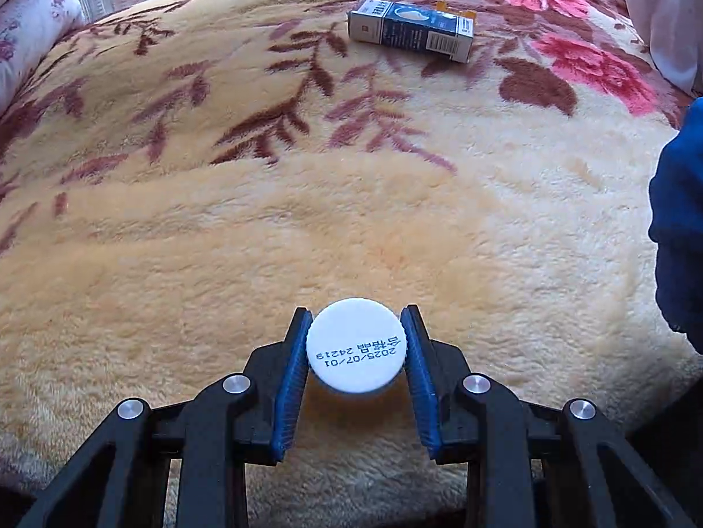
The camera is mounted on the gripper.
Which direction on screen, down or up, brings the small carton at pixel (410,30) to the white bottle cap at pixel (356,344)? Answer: Down
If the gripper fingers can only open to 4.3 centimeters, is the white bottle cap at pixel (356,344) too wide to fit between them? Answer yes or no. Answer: No
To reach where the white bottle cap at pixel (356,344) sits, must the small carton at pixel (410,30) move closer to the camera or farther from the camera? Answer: Closer
